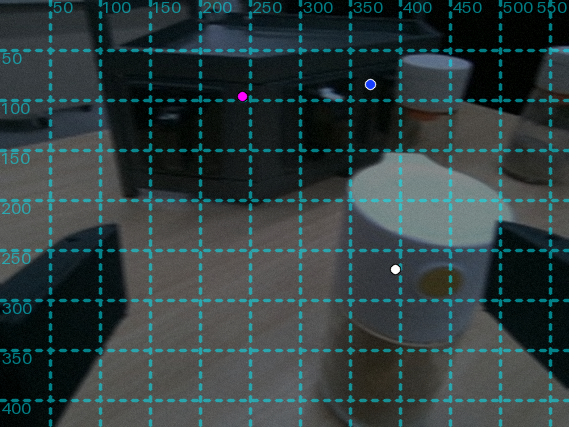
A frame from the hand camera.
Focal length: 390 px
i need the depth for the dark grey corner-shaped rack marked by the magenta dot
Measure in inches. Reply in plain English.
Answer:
The picture puts the dark grey corner-shaped rack marked by the magenta dot at a depth of 12.9 inches.
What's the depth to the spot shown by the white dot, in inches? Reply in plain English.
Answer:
The depth of the spot shown by the white dot is 5.7 inches.
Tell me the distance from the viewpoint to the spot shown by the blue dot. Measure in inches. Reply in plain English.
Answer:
The distance between the lens and the spot shown by the blue dot is 16.2 inches.
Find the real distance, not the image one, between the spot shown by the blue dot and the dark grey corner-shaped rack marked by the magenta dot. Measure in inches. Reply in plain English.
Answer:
A straight line from the spot shown by the blue dot to the dark grey corner-shaped rack marked by the magenta dot would be 6.1 inches long.
